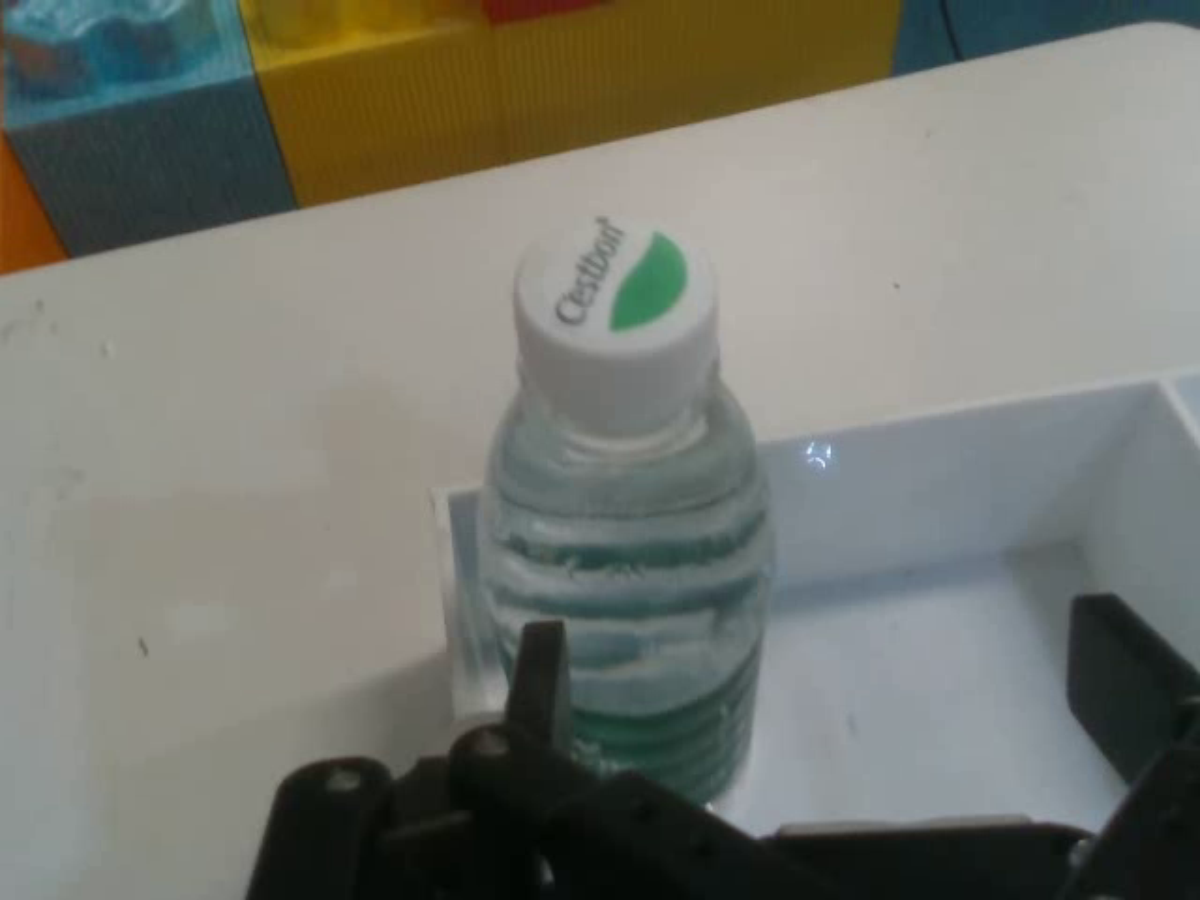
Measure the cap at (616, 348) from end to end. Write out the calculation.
Real span ~ 3.5 cm
Edges: (612, 218), (620, 435)
Span in the image = sqrt((620 - 612)**2 + (435 - 218)**2) = 217 px
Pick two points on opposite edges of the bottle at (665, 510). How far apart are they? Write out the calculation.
Real span ~ 5.6 cm
Edges: (484, 488), (769, 524)
Span in the image = sqrt((769 - 484)**2 + (524 - 488)**2) = 287 px
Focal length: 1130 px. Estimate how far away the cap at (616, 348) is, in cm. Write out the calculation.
Distance = focal length * real span / span in the image = 1130 * 3.5 / 217 = 18.2 cm
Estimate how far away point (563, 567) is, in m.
0.203
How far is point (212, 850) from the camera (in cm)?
30.6
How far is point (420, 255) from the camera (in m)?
0.454
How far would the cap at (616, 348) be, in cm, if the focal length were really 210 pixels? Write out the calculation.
Distance = focal length * real span / span in the image = 210 * 3.5 / 217 = 3.4 cm
